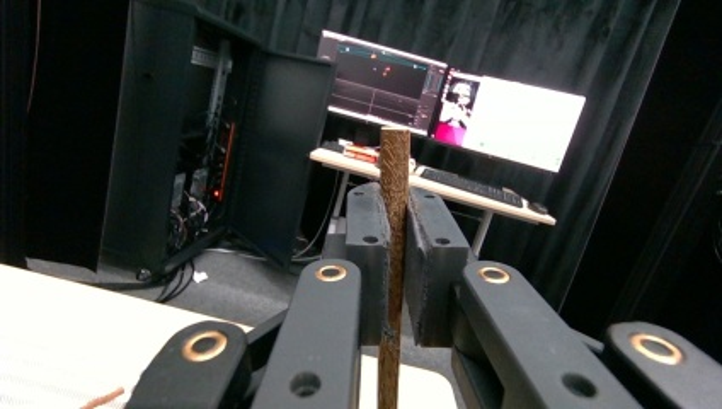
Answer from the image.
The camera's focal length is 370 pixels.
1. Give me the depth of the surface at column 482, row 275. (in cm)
7.2 cm
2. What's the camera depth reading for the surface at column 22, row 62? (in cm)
112.5 cm
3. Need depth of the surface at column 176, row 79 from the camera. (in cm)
136.8 cm
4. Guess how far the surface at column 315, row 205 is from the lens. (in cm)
207.7 cm
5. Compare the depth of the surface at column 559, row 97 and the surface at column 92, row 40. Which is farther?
The surface at column 559, row 97
